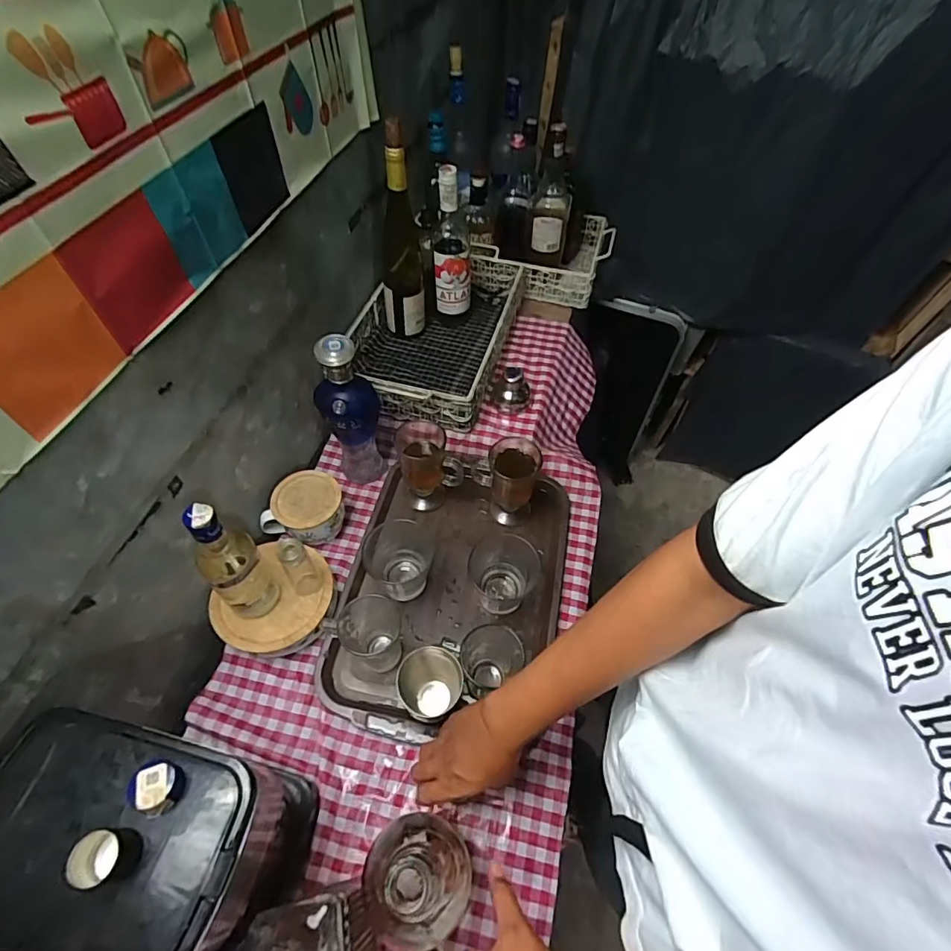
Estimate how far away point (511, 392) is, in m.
0.810
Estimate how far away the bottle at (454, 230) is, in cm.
88.6
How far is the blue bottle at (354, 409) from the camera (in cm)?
72.6
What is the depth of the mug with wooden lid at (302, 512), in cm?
74.1
